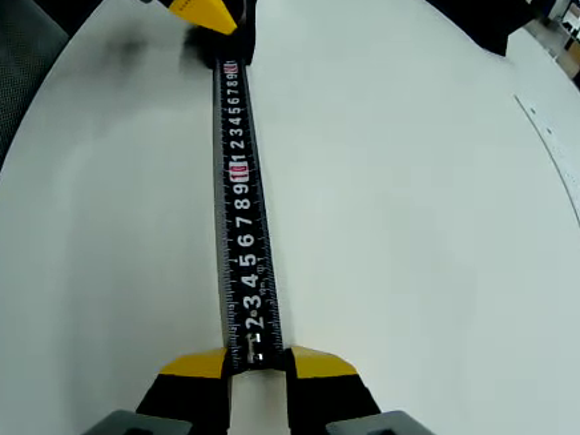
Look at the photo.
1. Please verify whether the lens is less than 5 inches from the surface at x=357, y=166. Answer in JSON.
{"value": false}
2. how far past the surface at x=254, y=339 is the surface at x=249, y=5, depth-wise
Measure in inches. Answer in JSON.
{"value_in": 2.1}
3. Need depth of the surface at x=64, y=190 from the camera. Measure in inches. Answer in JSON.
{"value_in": 5.7}
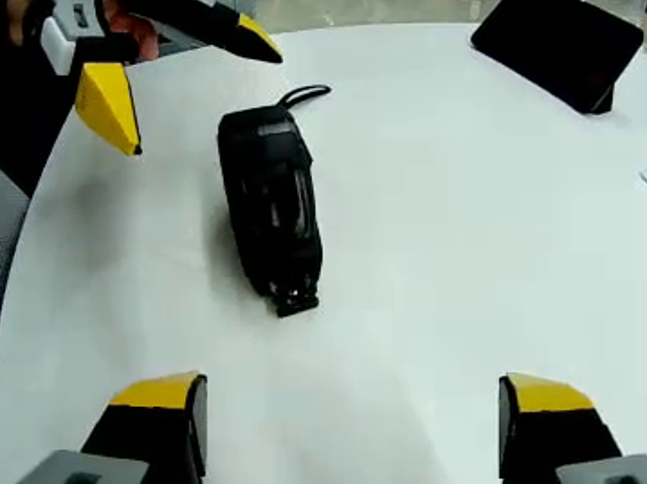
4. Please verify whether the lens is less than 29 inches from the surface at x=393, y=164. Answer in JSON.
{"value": true}
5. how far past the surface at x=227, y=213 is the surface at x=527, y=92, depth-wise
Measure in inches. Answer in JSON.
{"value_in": 5.1}
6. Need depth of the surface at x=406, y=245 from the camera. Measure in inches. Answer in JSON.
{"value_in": 9.6}
